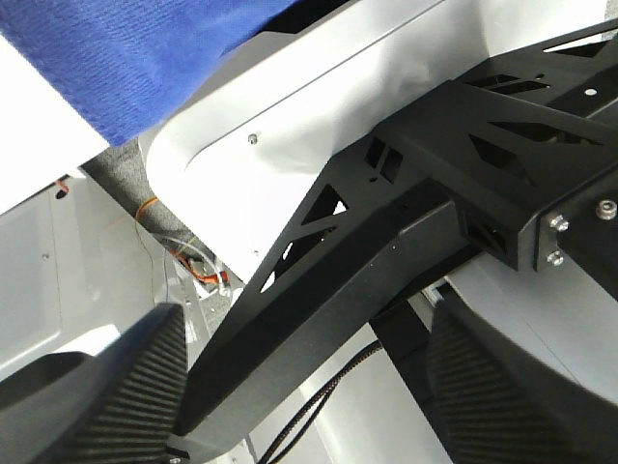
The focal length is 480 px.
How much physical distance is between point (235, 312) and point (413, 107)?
0.770 ft

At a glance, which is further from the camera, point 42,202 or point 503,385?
point 42,202

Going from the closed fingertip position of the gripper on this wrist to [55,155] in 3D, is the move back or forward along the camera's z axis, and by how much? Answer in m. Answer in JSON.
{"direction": "forward", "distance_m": 0.041}

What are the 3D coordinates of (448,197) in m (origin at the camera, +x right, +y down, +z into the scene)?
(0.099, -0.009, 0.334)

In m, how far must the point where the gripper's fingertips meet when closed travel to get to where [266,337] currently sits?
0.181

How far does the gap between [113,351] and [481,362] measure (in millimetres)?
71

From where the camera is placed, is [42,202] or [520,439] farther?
[42,202]

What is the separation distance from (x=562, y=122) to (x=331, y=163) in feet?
0.640

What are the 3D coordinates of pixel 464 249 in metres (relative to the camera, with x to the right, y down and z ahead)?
(0.126, 0.031, 0.383)

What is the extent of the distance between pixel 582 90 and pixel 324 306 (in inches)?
9.32

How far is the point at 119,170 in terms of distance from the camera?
1307mm

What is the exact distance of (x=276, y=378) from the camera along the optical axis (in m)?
0.304

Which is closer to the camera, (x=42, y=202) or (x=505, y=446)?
(x=505, y=446)

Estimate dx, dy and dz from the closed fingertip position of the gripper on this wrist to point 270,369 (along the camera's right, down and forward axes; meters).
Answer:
(-0.022, 0.066, 0.173)

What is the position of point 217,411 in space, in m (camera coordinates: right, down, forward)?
(-0.050, 0.113, 0.270)

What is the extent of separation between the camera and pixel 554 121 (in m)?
0.302

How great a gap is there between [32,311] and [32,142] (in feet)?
2.592

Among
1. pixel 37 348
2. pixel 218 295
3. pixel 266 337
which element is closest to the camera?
pixel 266 337

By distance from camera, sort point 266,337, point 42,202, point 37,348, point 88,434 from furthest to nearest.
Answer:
point 42,202 > point 37,348 > point 266,337 > point 88,434

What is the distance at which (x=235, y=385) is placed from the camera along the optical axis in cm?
27.5

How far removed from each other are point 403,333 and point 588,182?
0.179m

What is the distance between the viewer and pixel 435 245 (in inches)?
14.27

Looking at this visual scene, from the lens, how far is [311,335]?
0.310 m

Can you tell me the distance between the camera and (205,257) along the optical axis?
5.236 ft

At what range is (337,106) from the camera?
40.9 centimetres

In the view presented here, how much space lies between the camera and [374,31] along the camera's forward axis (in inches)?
14.81

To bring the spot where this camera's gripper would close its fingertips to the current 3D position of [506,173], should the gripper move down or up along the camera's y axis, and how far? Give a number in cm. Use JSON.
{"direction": "up", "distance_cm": 5.4}
